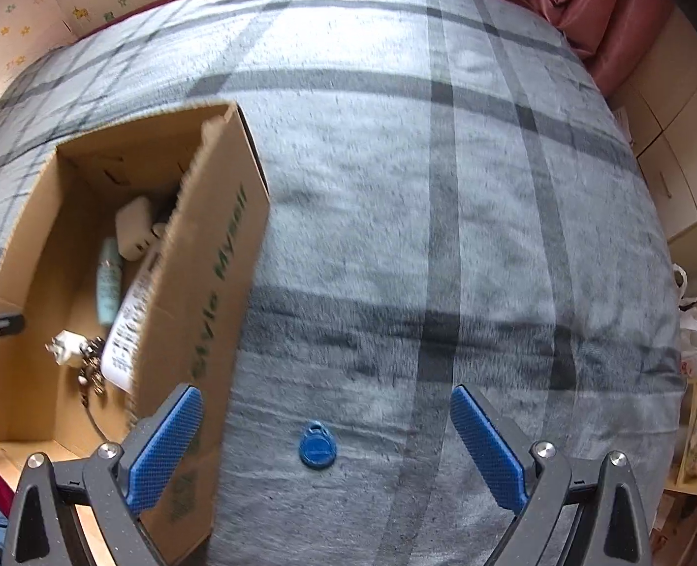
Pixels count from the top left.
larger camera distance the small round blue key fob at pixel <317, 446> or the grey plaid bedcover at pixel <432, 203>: grey plaid bedcover
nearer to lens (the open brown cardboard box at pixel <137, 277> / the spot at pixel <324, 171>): open brown cardboard box at pixel <137, 277>
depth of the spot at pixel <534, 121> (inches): 12
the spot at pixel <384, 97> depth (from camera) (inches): 12
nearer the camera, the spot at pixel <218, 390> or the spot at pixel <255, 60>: spot at pixel <218, 390>
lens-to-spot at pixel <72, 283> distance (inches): 9
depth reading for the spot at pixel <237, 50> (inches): 14
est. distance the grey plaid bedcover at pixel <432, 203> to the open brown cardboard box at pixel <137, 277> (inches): 11
